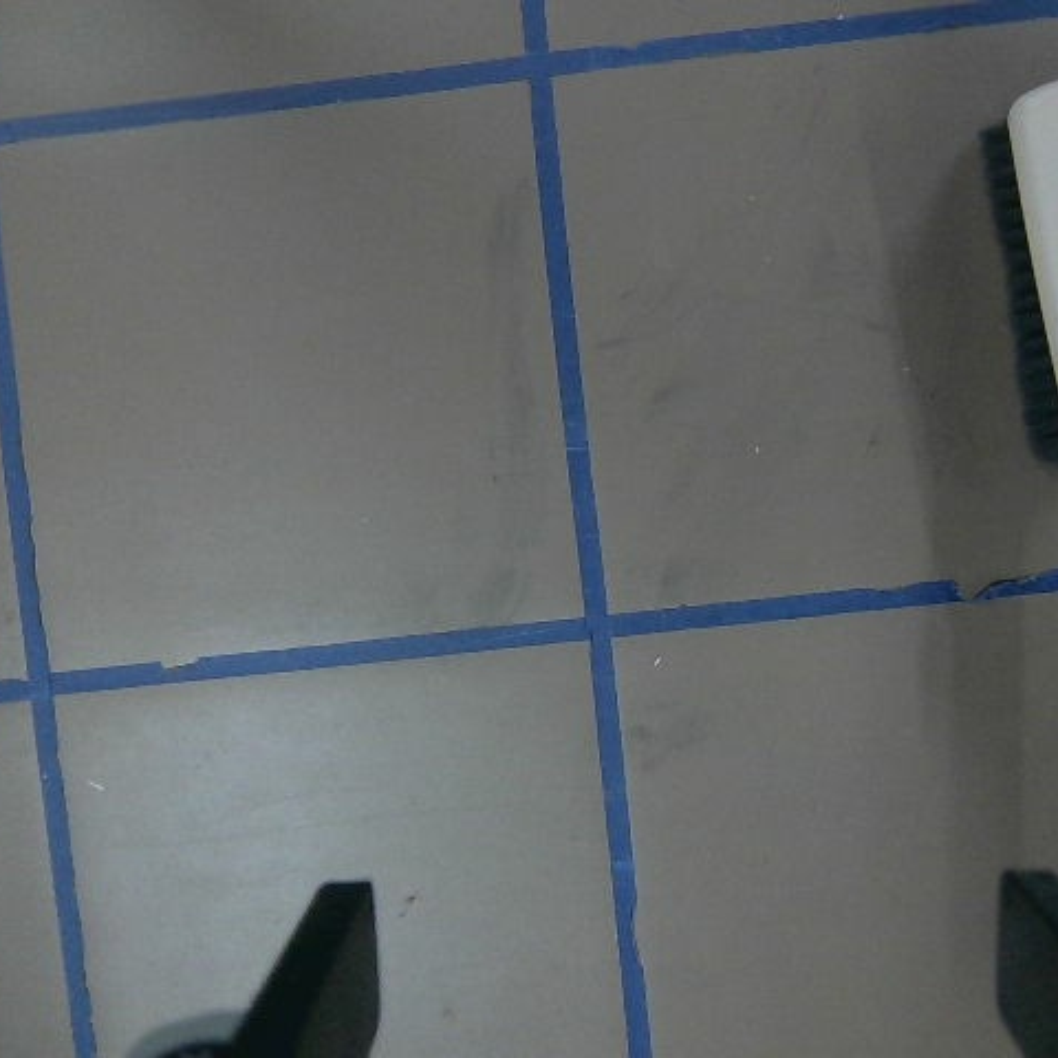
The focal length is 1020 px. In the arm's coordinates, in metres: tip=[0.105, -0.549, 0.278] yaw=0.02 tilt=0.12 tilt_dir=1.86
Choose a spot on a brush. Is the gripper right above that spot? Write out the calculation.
Brush: at (1054, 164)
Where the gripper would land: (659, 680)
Gap right in the image ≈ 0.148 m
Gap up in the image ≈ 0.197 m
Image right, in the arm's axes = (cos(yaw), sin(yaw)) = (cos(0.02), sin(0.02)) = (1.000, 0.020)
Image up, in the arm's axes = (-sin(yaw), cos(yaw)) = (-0.020, 1.000)
Move = gap right × image right + gap up × image up = 0.148 × (1.000, 0.020) + 0.197 × (-0.020, 1.000) = (0.144, 0.200) m
Target = tip + move = (0.105, -0.549) + (0.144, 0.200) = (0.249, -0.349) m
Distance to move = √(0.144² + 0.200²) = 0.246 m
Lined up (within 0.02 m)? 0.246 ≥ 0.02, so no
